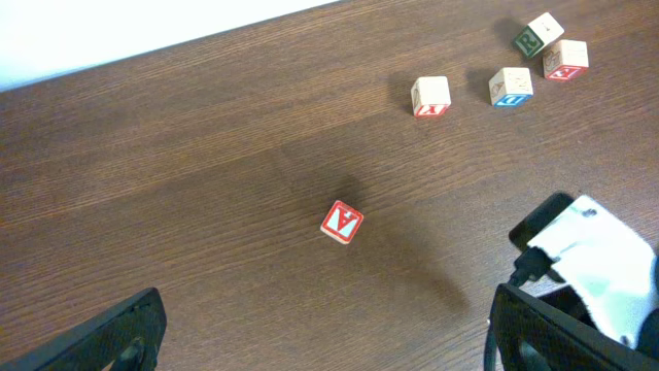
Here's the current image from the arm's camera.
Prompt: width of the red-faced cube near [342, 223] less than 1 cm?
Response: no

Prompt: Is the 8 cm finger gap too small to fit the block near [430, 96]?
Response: no

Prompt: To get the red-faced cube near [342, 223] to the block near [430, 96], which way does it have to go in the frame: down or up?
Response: up

